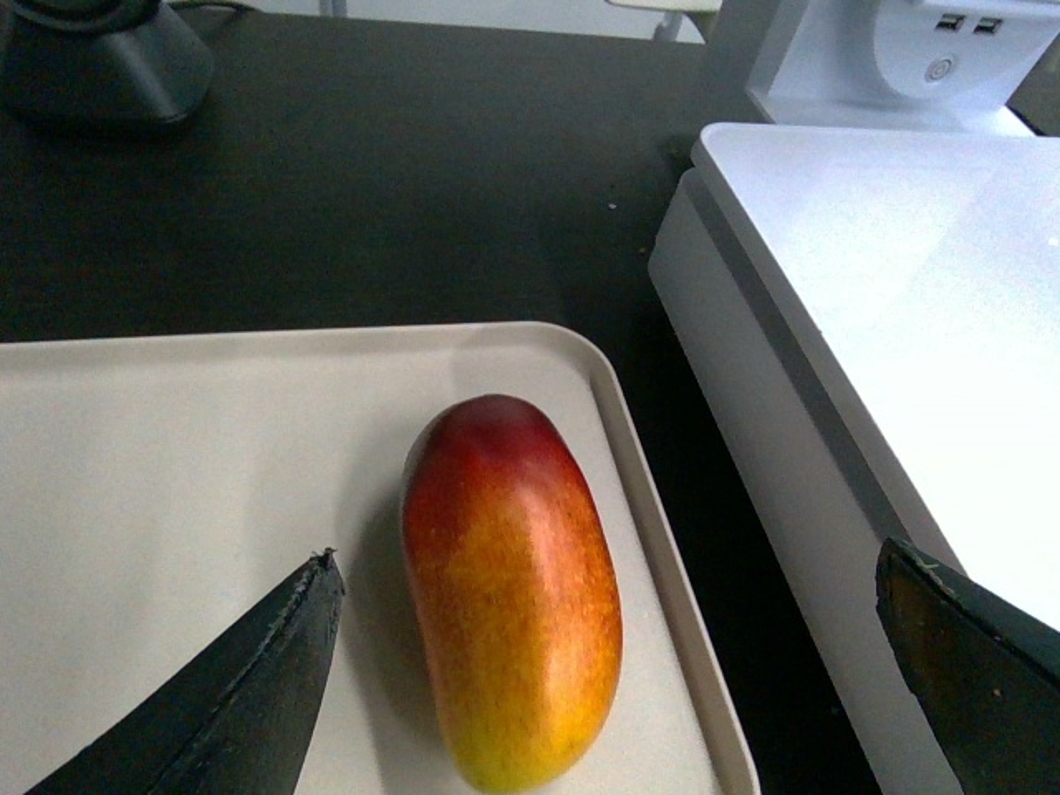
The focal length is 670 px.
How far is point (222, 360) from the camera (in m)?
0.268
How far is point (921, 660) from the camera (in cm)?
8.9
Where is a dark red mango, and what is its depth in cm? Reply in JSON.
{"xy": [510, 590], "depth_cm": 17.0}
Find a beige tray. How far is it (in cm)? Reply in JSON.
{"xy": [151, 466], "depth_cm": 23.7}
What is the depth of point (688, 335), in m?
0.282
